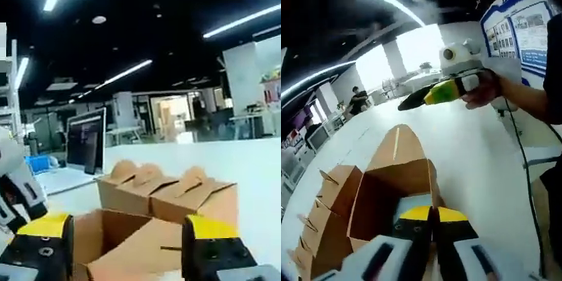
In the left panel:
Q1. Which one's nearer, pixel (222, 2) or the box at pixel (118, 254)?
A1. The box at pixel (118, 254)

Q2. Which one's nearer, pixel (131, 163) or pixel (138, 81)?
A2. Pixel (131, 163)

Q3. Which one's nearer, pixel (119, 152) or pixel (198, 83)?
A3. Pixel (119, 152)

Q4. Is pixel (163, 3) out past 6 m from the camera? Reply YES or NO.
A4. NO

Q5. how far is it pixel (94, 16) to the box at pixel (118, 254)
(Unit: m)
A5. 3.43 m

